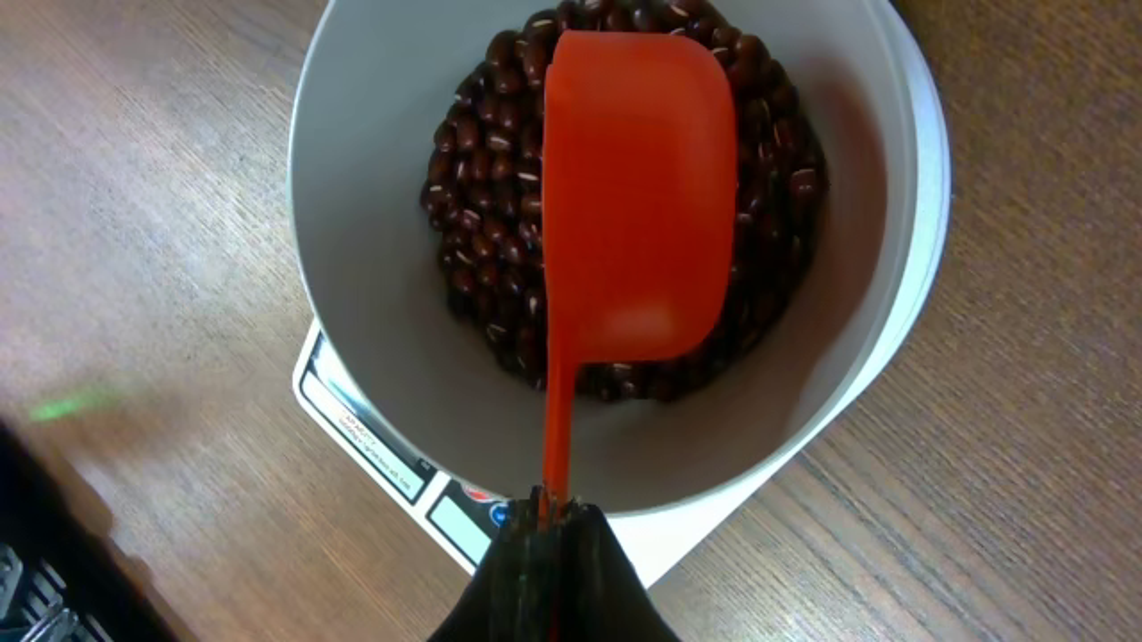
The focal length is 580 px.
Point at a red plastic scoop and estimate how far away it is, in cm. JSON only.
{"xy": [639, 141], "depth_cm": 9.5}
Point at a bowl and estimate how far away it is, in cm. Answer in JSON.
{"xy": [661, 453], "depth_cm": 12.0}
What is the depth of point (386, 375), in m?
0.133
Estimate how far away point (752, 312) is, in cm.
13.1
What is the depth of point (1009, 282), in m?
0.152
